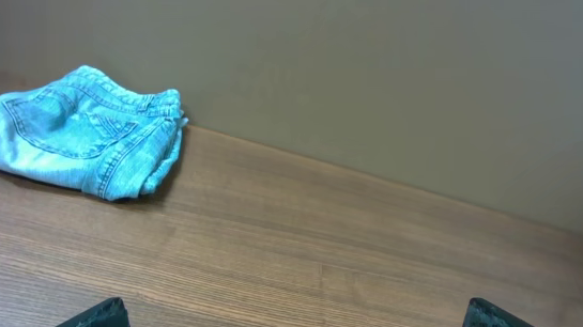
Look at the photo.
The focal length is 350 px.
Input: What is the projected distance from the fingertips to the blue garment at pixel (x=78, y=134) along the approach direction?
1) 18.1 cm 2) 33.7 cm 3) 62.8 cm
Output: 2
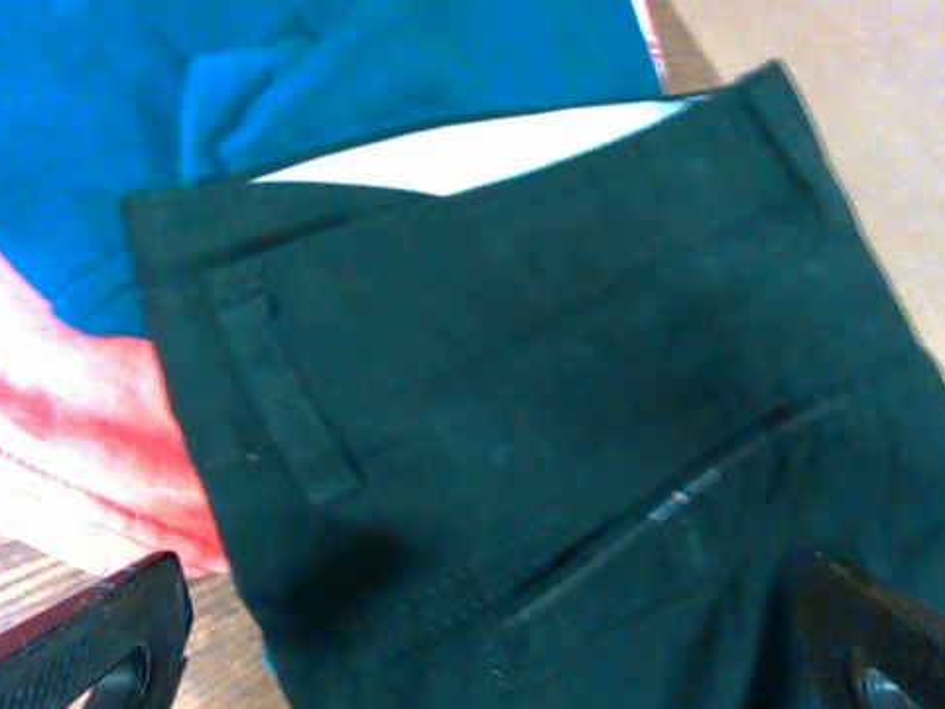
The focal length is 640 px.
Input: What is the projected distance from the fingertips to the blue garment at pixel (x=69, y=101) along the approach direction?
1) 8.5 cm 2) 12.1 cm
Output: 1
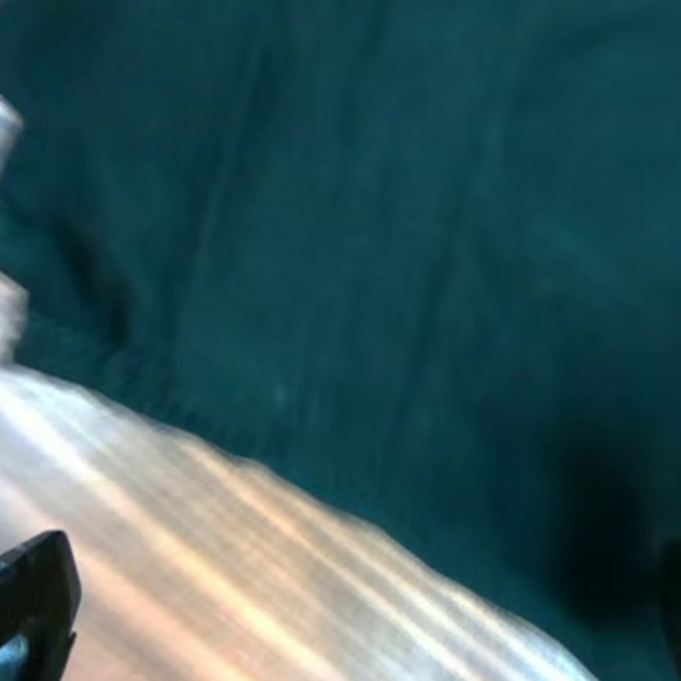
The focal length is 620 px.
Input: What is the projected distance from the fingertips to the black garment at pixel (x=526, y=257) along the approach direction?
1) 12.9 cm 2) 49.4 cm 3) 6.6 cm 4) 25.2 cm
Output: 3
